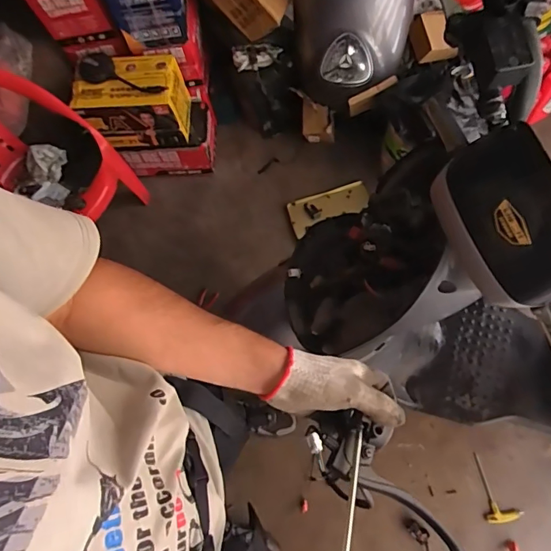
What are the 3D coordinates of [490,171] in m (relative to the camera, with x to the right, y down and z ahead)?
(0.239, -0.115, 0.494)

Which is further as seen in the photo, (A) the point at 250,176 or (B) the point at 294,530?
(A) the point at 250,176

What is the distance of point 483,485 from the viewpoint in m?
1.323

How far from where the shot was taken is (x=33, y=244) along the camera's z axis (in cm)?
30.5

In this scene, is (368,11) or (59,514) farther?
(368,11)

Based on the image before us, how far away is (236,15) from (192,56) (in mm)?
202

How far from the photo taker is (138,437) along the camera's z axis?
1.040ft

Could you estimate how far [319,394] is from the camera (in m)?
0.423

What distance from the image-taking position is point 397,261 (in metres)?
0.665

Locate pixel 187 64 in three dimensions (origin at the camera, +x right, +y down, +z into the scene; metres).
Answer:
(-0.305, -0.731, 1.560)

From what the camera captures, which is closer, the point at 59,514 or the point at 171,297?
the point at 59,514

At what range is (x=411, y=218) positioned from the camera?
712mm

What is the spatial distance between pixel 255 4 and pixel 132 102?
0.485m

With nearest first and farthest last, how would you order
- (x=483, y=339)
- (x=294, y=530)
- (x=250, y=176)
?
(x=483, y=339), (x=294, y=530), (x=250, y=176)

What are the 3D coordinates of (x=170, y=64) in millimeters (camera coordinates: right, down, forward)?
(-340, -683, 1460)

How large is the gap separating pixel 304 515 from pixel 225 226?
3.322ft

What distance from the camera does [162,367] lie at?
0.432 metres

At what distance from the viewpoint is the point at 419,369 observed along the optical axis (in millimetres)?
1150

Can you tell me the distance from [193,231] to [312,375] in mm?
1379

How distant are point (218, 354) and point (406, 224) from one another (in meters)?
0.418

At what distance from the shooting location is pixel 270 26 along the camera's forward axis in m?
1.452

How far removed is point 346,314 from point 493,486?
965 mm

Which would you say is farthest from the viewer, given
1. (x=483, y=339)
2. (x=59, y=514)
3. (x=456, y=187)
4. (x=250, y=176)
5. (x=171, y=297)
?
(x=250, y=176)
